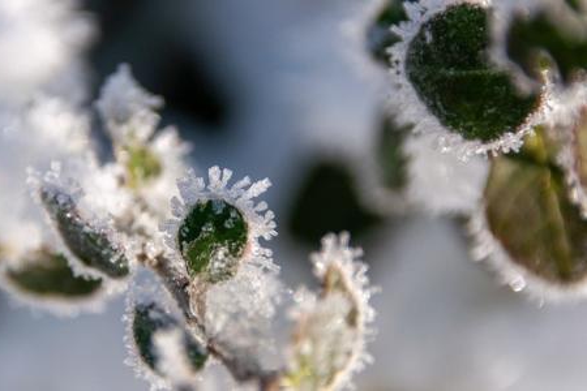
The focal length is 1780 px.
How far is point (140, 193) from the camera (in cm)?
23.5
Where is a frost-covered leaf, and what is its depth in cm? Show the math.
Pixel: (51, 278)
Edge pixels: (7, 270), (99, 288)
Size in pixels = √((99 − 7)² + (288 − 270)²) = 94 px
Actual size ≈ 1.3 cm
Depth = focal length × actual size / size in pixels = 1780 × 1.3 / 94 = 24.6 cm
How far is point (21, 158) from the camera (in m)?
0.264
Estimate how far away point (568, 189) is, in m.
0.233
